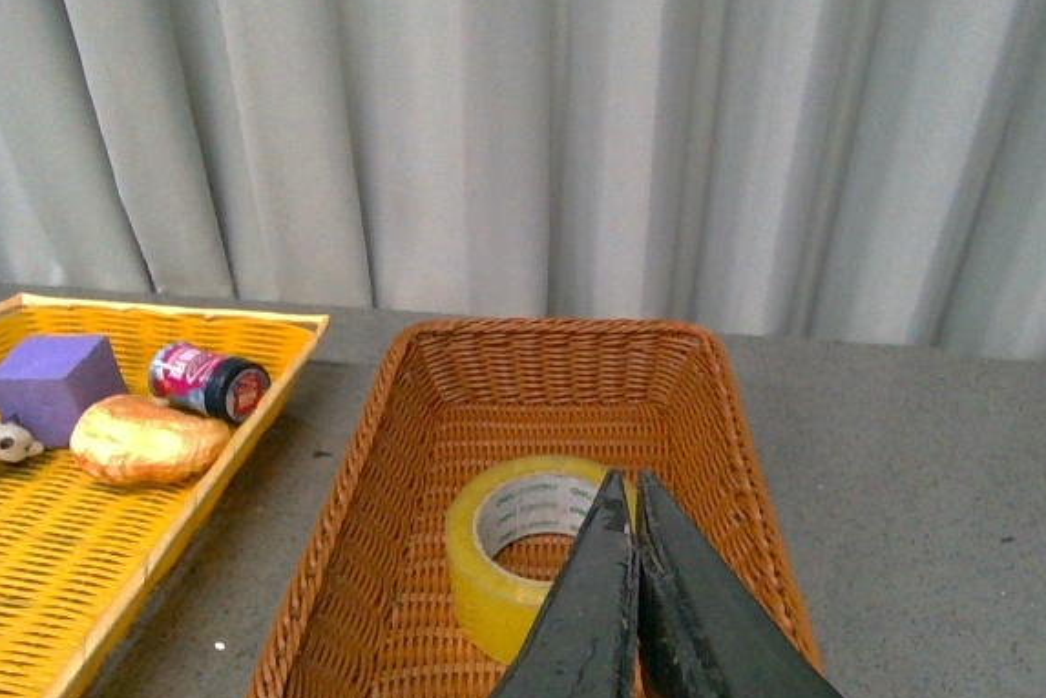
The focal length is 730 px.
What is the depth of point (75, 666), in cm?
31.3
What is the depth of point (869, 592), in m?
0.42
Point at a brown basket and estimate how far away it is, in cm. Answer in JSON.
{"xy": [369, 666], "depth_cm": 36.2}
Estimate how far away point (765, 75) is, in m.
0.59
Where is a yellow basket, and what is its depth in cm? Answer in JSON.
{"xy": [68, 552], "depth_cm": 43.6}
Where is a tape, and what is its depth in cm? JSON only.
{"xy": [523, 497], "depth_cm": 41.9}
